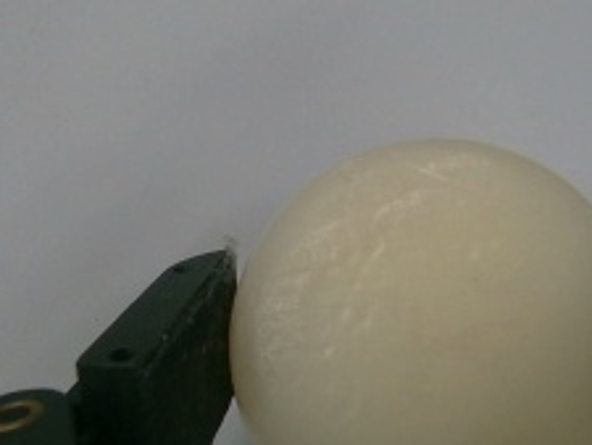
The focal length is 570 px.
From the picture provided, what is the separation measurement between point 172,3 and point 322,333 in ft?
0.473

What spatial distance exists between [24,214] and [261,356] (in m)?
0.105

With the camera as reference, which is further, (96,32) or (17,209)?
(96,32)

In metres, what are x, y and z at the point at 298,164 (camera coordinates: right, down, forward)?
(0.001, -0.015, 0.157)

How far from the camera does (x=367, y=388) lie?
7.5 centimetres

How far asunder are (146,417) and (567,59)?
152 mm

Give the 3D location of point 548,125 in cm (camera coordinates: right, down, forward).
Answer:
(7.0, -2.7, 15.2)

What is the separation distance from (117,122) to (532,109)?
11.7 centimetres

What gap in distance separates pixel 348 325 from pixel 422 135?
91 millimetres

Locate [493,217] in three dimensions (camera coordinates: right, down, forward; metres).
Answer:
(0.028, -0.001, 0.079)

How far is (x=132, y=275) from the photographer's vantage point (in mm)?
149

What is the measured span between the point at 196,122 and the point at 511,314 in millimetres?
116

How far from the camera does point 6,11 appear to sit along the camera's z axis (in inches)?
7.70

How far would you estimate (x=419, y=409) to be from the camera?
0.074 meters

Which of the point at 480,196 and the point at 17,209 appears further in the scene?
the point at 17,209

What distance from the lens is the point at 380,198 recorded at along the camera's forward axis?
0.084 metres

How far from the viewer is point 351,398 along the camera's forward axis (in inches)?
2.99

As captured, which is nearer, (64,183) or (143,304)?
(143,304)

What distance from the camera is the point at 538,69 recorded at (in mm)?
161

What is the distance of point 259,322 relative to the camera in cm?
8.3

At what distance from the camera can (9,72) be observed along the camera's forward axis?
184mm

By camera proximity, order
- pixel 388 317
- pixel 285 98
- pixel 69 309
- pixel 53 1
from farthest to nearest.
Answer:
pixel 53 1 > pixel 285 98 > pixel 69 309 > pixel 388 317

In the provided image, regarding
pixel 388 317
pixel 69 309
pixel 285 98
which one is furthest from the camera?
pixel 285 98
